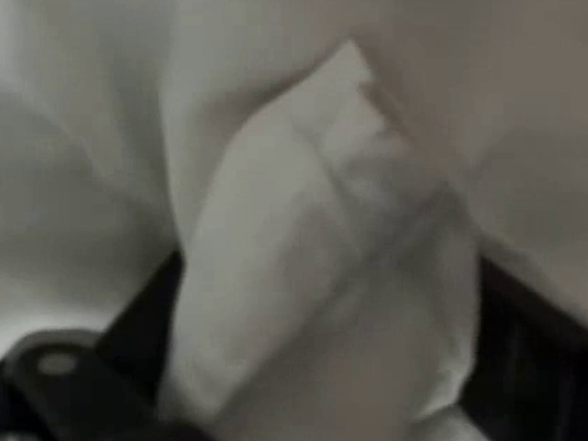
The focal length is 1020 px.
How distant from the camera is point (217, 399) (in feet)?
0.420

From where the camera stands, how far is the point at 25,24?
13.9 cm

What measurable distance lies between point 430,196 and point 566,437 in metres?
0.036

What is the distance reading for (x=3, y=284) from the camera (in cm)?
14.2

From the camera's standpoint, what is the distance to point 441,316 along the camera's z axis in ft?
0.489

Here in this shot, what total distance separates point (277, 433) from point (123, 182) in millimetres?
42

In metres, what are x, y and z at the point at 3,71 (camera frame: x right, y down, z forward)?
(-0.041, -0.021, 0.139)

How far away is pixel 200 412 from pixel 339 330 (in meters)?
0.024

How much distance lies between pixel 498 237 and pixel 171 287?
0.177ft

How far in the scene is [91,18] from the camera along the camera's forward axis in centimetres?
14.2

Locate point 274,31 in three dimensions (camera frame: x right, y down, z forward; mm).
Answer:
(-3, -27, 147)

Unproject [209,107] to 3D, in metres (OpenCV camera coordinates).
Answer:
(-0.012, -0.016, 0.146)

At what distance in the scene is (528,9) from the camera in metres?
0.159

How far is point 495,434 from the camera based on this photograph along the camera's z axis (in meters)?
0.158

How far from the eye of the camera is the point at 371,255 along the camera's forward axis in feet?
0.463

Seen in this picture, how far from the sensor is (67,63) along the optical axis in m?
0.142

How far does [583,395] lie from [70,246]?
0.234 ft

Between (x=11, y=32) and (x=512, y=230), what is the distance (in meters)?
0.082
